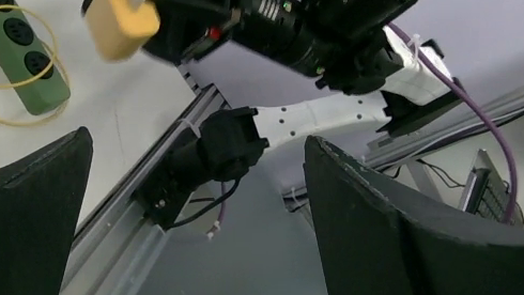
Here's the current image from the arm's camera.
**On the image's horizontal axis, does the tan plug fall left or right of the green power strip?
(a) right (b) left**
a

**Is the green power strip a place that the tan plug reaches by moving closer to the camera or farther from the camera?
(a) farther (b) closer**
a

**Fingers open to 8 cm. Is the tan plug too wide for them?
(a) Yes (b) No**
b

